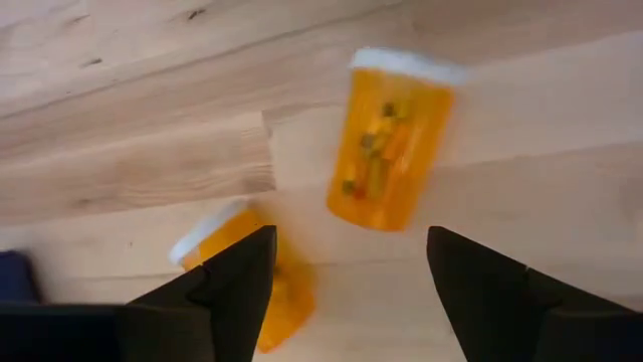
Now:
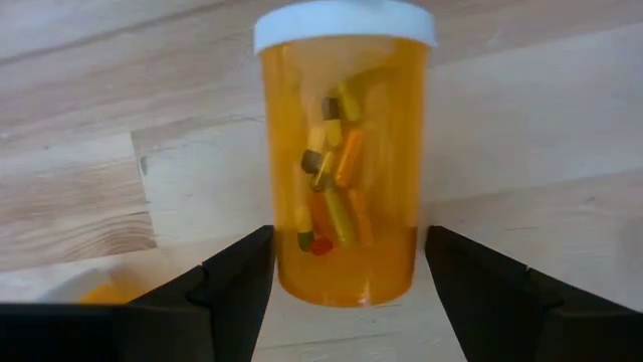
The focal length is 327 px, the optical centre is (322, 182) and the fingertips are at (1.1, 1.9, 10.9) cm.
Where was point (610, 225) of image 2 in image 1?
[609, 185]
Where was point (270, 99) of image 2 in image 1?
[352, 99]
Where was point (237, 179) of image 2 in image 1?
[333, 144]
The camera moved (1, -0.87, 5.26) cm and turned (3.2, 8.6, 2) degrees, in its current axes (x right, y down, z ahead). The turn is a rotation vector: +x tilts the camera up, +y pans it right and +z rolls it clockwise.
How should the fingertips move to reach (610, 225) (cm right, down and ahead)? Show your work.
In image 1: (609, 185)
Lens distortion: small
Corrected for the turn = (609, 185) rotated by (-3.2, -8.6, -2) degrees = (532, 194)
Parallax in x = 532 − 610 = -78 px
Pixels from centre = 532 − 322 = 210 px
Depth = (focal length × move right − pixels from centre × move ahead) ÷ parallax = (327 × 1 − 210 × 5.26) ÷ (-78) = (327 − 1104.6) ÷ (-78) = -777.6 ÷ (-78) = 10.0 cm
Right of the camera ≈ 9.0 cm
Down from the camera ≈ 1.3 cm
Offset = (right, down, depth) − fingertips = (9.0, 1.3, 10.0) − (1.1, 1.9, 10.9) = (7.9, -0.6, -0.9) cm
Is that point where the fingertips would close? no
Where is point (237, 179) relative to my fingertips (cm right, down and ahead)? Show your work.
In image 1: (333, 144)
Lens distortion: small
Corrected for the turn = (333, 144) rotated by (-3.2, -8.6, -2) degrees = (283, 163)
Parallax in x = 283 − 237 = 46 px
Pixels from centre = 283 − 322 = -39 px
Depth = (focal length × move right − pixels from centre × move ahead) ÷ parallax = (327 × 1 − (-39) × 5.26) ÷ 46 = (327 − (-205.14)) ÷ 46 = 532.14 ÷ 46 = 11.6 cm
Right of the camera = (x − centre x) × depth ÷ focal length = (237 − 322) × 11.6 ÷ 327 = -3.0 cm
Down from the camera = (y − centre y) × depth ÷ focal length = (179 − 182) × 11.6 ÷ 327 = -0.1 cm
Offset = (right, down, depth) − fingertips = (-3.0, -0.1, 11.6) − (1.1, 1.9, 10.9) = (-4.1, -2.0, 0.7) cm
Is that point where the fingertips would close? maybe
